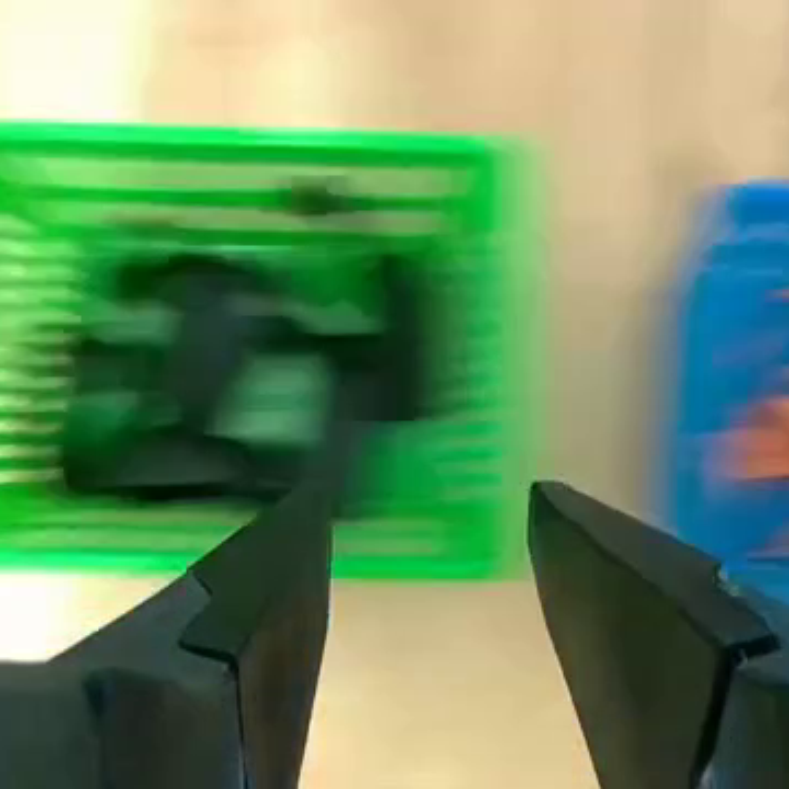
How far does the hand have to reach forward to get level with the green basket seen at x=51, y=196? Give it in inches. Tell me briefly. The green basket is 4 in ahead.
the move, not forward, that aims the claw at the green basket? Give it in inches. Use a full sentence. Move 4 in to the left and 2 in up to align with the green basket.
